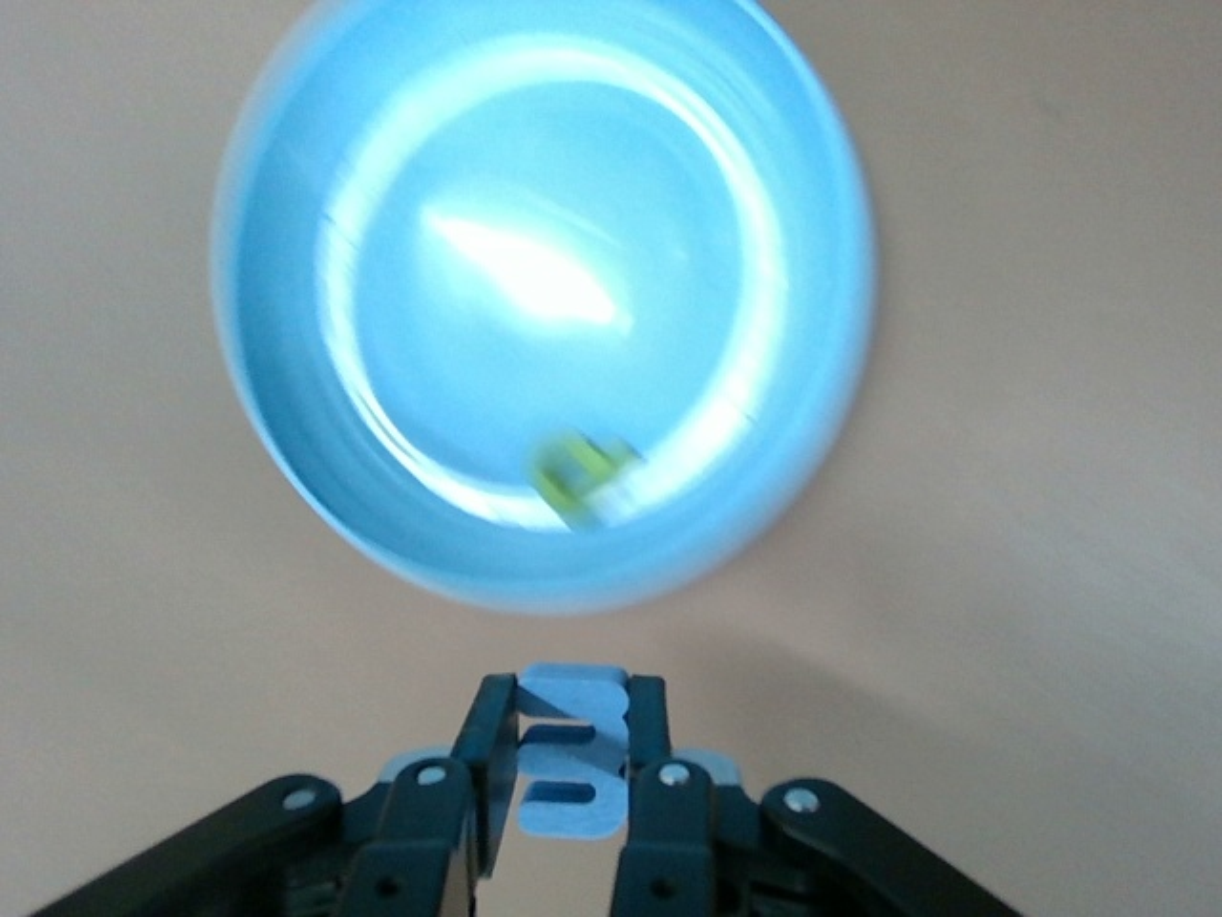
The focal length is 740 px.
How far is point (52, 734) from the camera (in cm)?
29.8
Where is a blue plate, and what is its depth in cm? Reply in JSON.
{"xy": [380, 228], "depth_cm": 24.7}
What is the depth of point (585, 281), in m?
0.239
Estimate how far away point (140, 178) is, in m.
0.268
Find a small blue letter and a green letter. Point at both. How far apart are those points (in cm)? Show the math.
Small blue letter: pixel (569, 797), depth ≈ 14.6 cm
Green letter: pixel (590, 474), depth ≈ 24.0 cm
Gap across the image ≈ 6.3 cm
Depth gap = 24.0 − 14.6 = 9.4 cm
Distance = √(gap across the image² + depth gap²) = √(6.3² + 9.4²) = 11.3 cm
